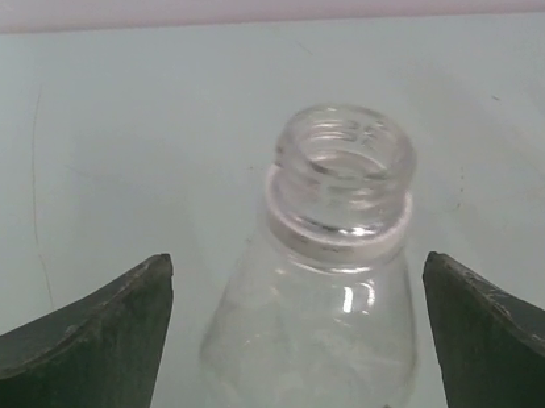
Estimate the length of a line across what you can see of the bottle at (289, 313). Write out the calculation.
Real size ≈ 12.1 cm
Endpoints: (215, 313), (412, 313)
Size in pixels = 412 − 215 = 197 px
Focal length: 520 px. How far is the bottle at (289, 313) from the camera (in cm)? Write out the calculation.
Depth = focal length × real size ÷ size in pixels = 520 × 12.1 ÷ 197 = 31.9 cm
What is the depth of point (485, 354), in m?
0.105
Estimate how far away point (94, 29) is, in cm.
51.5
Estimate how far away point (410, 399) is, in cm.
28.0
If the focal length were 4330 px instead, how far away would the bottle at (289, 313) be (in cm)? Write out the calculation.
Depth = focal length × real size ÷ size in pixels = 4330 × 12.1 ÷ 197 = 266.0 cm
